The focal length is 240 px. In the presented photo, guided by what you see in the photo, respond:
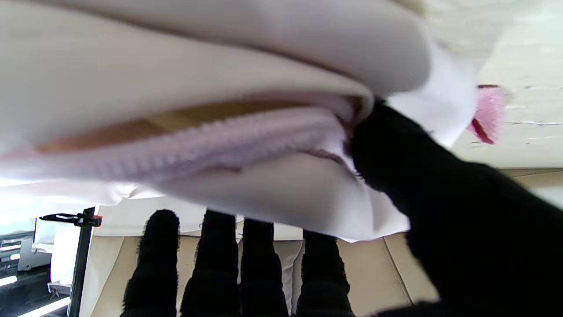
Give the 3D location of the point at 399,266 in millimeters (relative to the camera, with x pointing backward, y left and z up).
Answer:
(-422, -224, -191)

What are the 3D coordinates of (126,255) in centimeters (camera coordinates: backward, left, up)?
(-54.3, 33.2, -22.0)

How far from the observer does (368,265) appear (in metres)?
0.432

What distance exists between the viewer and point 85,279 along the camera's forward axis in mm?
488

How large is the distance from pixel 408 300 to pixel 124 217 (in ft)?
1.862

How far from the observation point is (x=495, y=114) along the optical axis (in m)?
0.141

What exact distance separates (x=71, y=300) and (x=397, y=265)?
620 millimetres

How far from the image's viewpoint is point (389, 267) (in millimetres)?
424

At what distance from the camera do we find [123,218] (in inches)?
20.08

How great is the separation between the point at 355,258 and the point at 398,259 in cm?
7.4

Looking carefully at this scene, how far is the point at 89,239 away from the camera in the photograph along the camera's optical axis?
19.00 inches

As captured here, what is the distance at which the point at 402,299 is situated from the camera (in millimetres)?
403

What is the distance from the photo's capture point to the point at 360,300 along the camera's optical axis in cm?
41.7

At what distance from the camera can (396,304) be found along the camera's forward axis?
400 mm

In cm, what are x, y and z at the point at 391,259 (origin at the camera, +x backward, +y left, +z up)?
(-42.8, -21.3, -18.2)

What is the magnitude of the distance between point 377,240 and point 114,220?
1.758 feet
